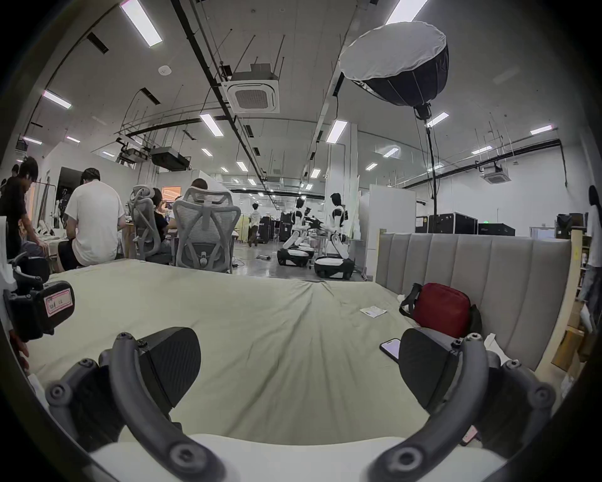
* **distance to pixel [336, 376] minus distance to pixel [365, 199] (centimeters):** -313
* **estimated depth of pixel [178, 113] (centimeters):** 394
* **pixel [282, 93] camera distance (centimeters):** 398
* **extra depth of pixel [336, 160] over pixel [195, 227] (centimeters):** 455
